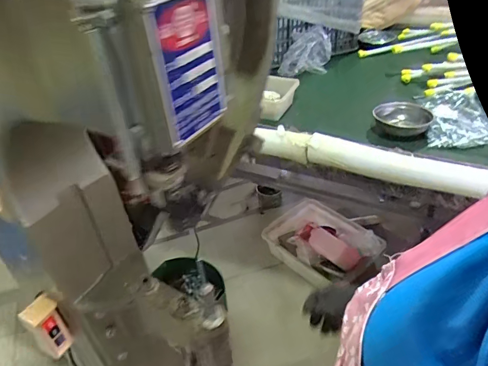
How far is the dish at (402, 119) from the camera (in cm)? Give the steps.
Endpoints: (372, 116), (433, 116)
Actual span ≈ 16.3 cm
Span in pixels = 433 − 372 = 61 px
Focal length ≈ 390 px
Distance = focal length × actual span ÷ span in pixels = 390 × 16.3 ÷ 61 = 104.2 cm
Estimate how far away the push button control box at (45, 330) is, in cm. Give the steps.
Endpoints: (31, 302), (66, 351)
Actual span ≈ 10.7 cm
Span in pixels = √((66 − 31)² + (351 − 302)²) = 60 px
Distance = focal length × actual span ÷ span in pixels = 390 × 10.7 ÷ 60 = 69.5 cm
